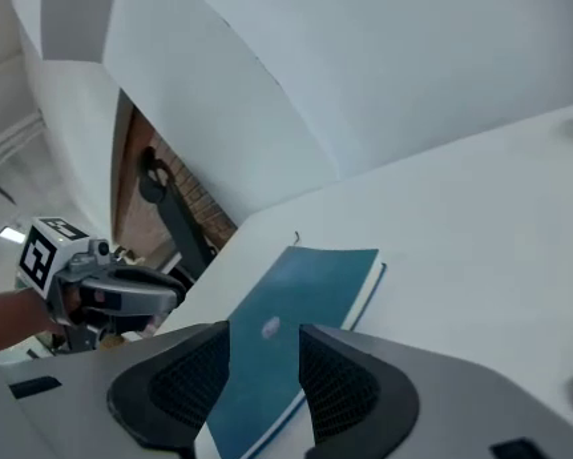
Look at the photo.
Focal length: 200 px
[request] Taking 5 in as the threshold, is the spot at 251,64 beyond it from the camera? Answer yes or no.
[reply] yes
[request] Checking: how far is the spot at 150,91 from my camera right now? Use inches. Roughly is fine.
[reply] 16
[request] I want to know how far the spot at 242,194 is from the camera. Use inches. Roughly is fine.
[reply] 21
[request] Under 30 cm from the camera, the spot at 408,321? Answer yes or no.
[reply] yes
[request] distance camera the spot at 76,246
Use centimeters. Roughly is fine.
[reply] 15
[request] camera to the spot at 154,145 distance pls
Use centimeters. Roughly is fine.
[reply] 86
